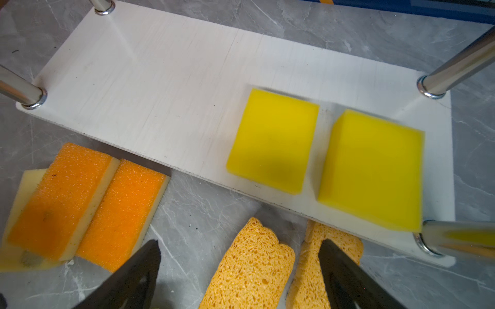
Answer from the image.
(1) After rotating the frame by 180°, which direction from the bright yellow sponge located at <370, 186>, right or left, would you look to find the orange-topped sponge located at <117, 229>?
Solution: right
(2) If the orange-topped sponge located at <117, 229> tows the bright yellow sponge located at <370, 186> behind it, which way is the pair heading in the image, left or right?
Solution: left
